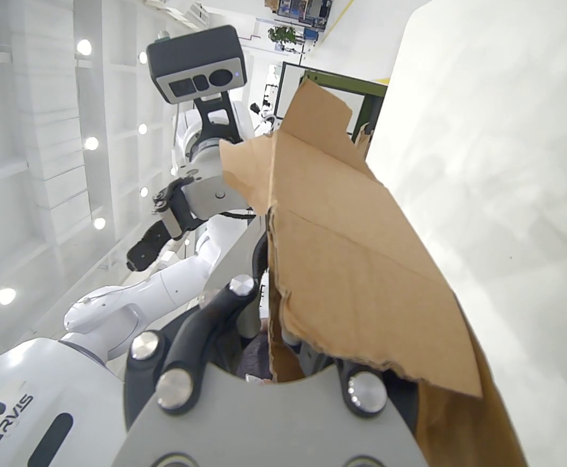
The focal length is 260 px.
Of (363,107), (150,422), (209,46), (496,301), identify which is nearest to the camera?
(150,422)

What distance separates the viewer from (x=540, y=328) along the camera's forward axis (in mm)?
192

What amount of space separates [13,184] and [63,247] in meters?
1.233

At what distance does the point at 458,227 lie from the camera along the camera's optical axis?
0.293m

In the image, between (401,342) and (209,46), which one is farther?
(209,46)

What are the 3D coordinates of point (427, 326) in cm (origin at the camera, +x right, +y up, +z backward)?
(4.3, -2.8, -7.6)

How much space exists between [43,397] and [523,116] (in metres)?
0.628

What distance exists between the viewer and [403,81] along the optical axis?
1.459ft

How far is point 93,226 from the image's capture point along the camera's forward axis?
15.259 ft

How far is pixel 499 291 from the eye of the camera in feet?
0.764

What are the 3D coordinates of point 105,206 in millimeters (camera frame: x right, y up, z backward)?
(-3503, 531, -4813)

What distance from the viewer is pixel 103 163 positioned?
4444 mm

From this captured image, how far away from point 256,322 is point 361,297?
37 mm

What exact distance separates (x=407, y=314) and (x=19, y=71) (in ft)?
16.360

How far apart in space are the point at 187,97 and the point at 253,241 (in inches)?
5.82

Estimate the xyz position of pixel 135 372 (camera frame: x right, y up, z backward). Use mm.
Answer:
(-40, -37, -68)

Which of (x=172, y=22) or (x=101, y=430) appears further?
(x=172, y=22)

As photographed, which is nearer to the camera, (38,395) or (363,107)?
(38,395)

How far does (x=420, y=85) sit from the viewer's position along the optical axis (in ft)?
1.279

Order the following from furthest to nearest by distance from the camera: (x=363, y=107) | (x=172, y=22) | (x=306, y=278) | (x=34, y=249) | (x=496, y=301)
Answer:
(x=172, y=22) > (x=34, y=249) > (x=363, y=107) > (x=496, y=301) > (x=306, y=278)

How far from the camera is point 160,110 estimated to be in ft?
18.726

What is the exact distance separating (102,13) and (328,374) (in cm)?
569.6

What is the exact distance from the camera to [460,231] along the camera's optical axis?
0.955 ft
